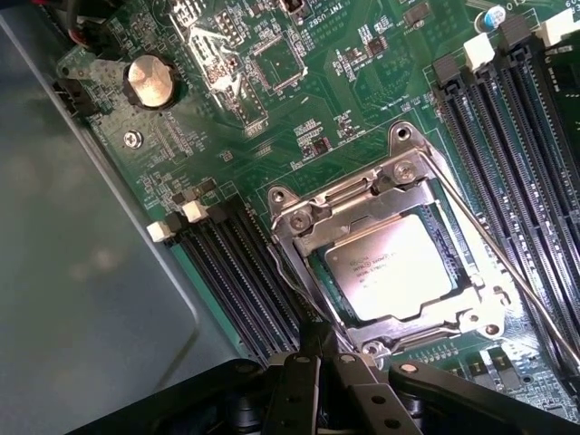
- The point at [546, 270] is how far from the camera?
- 14.0cm
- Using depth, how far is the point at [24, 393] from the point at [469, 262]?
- 15.8cm
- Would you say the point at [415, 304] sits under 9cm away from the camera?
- no
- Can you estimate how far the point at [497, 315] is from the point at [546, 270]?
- 2.7cm
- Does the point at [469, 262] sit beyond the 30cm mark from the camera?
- no
